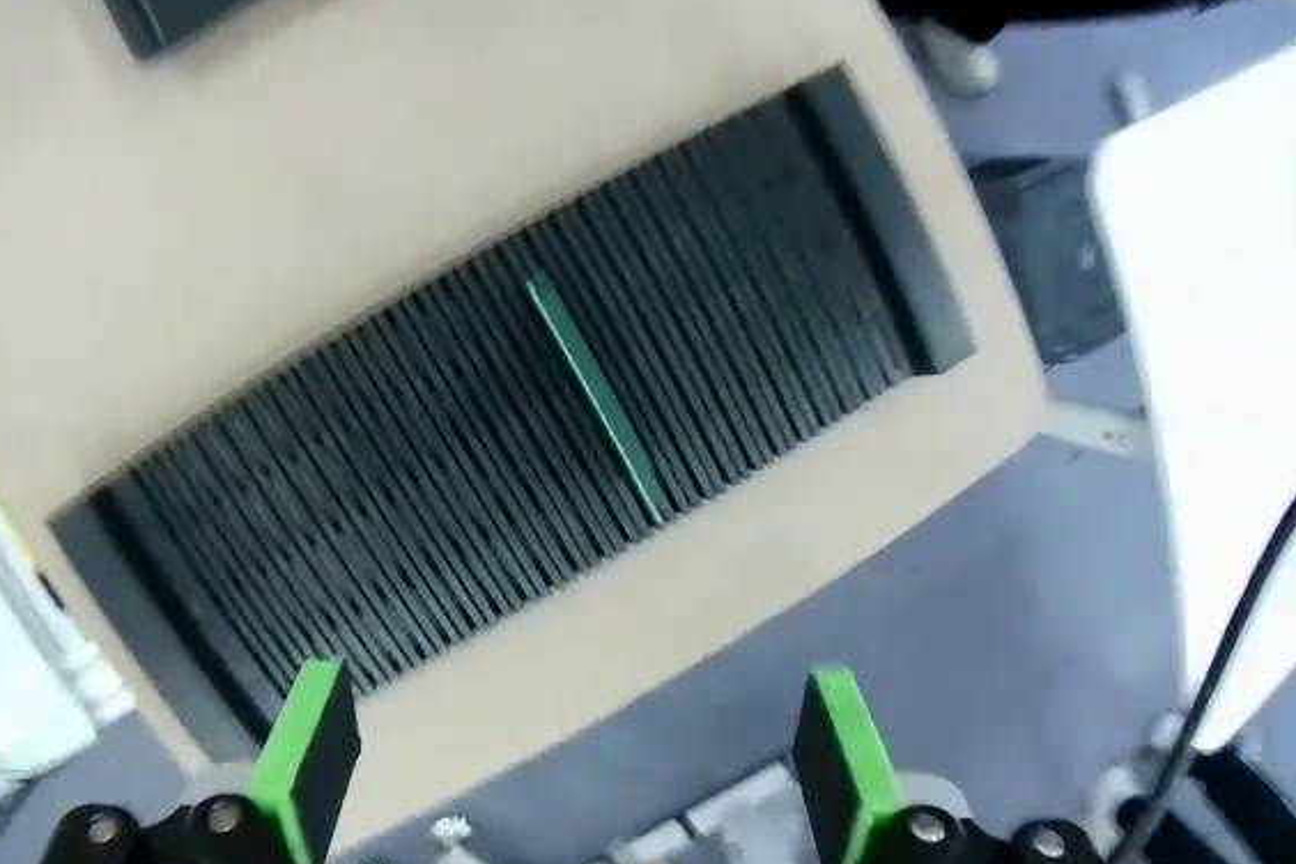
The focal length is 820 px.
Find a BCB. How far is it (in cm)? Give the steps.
Pixel: (591, 398)
Opposite edges: (535, 277), (663, 513)
Size in the image = √((663 - 535)² + (513 - 277)²) = 268 px
True size ≈ 14.2 cm
Depth = focal length × true size / size in the image = 820 × 14.2 / 268 = 43.4 cm
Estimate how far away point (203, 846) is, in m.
0.087
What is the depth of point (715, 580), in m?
0.471
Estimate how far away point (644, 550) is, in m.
0.460
